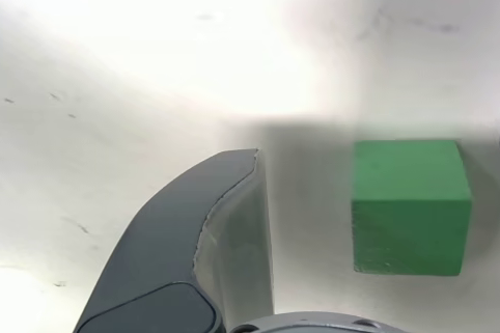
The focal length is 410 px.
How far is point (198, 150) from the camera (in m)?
0.192
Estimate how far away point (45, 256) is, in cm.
27.6
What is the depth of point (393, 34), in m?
0.143
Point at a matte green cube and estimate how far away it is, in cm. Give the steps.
Pixel: (411, 189)
Opposite edges: (352, 207), (470, 207)
Span in the image = 470 - 352 = 118 px
Physical span ≈ 3.6 cm
Distance from the camera = focal length × physical span / span in the image = 410 × 3.6 / 118 = 12.5 cm
